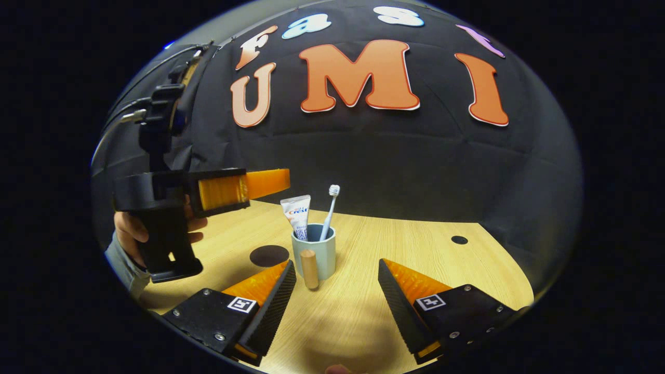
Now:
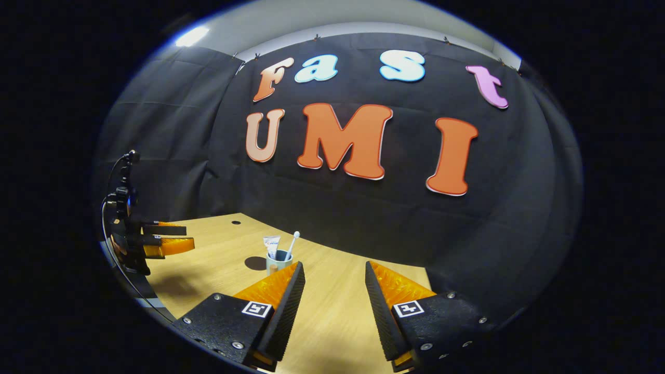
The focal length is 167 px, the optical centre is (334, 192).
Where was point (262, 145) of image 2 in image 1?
[252, 107]
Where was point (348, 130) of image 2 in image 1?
[361, 62]
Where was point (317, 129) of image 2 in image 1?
[321, 68]
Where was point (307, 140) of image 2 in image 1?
[311, 82]
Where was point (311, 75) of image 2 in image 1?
[302, 30]
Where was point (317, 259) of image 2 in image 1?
[352, 232]
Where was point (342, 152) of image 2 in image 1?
[360, 84]
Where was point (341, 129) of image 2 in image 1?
[352, 62]
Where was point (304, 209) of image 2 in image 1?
[320, 169]
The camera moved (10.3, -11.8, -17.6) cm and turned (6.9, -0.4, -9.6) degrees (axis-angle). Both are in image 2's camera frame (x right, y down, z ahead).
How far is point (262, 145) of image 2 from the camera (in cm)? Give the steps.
Match in image 1: (252, 107)
Lens distortion: too large to triangulate
Depth ~ 79.2 cm
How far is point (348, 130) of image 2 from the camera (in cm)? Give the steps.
Match in image 1: (361, 62)
Lens distortion: too large to triangulate
Depth ~ 57.7 cm
